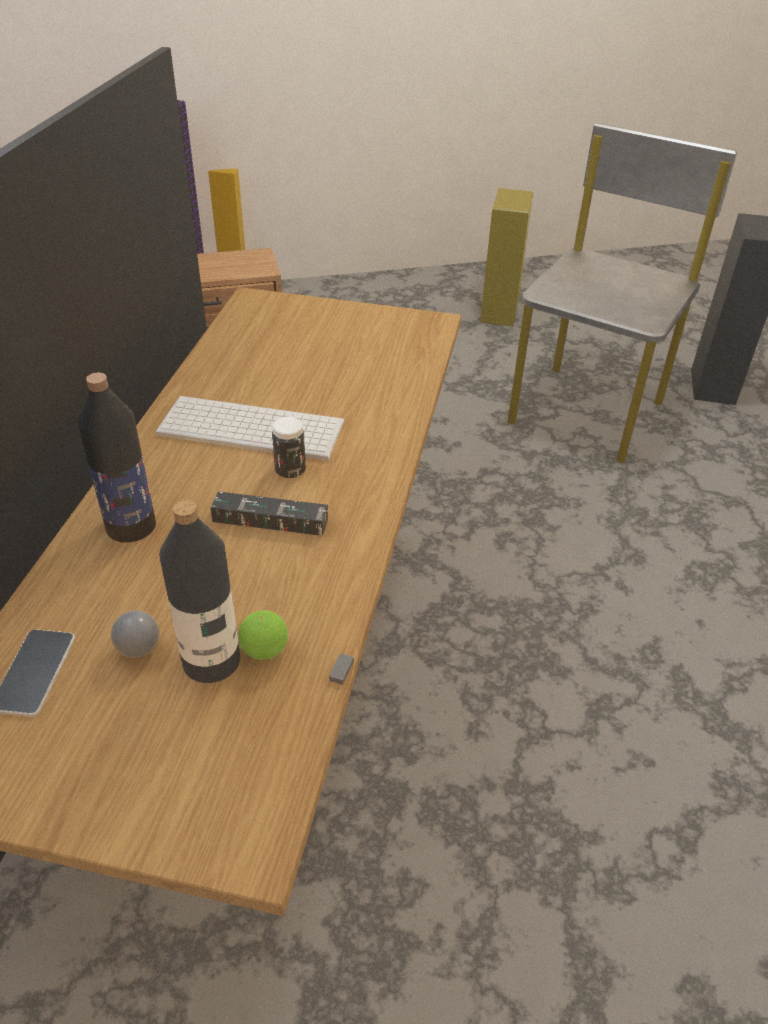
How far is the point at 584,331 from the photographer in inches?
131.37

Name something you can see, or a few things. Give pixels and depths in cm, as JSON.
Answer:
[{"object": "ball", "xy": [135, 634], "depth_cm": 127.8}, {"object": "block", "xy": [341, 668], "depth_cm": 130.2}]

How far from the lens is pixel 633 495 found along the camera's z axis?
2.61 m

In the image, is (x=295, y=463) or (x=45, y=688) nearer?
(x=45, y=688)

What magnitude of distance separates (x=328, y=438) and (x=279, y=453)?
144mm

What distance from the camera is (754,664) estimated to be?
2.13 meters

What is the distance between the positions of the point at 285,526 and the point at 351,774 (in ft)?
2.15

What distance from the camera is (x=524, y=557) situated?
2.40m

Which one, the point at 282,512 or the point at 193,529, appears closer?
the point at 193,529

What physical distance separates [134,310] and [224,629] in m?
0.97

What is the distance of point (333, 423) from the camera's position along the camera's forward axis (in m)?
1.76

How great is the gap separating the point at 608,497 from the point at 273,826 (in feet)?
5.74

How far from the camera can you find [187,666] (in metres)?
1.28

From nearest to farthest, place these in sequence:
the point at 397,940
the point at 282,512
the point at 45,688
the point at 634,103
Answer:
the point at 45,688 < the point at 282,512 < the point at 397,940 < the point at 634,103

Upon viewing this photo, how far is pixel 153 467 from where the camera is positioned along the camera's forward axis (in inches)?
65.69

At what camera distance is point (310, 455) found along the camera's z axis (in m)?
1.69

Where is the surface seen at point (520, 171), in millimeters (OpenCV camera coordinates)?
(560, -1398, 3542)

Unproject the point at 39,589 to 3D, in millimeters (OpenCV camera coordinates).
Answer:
(-569, 128, 1424)
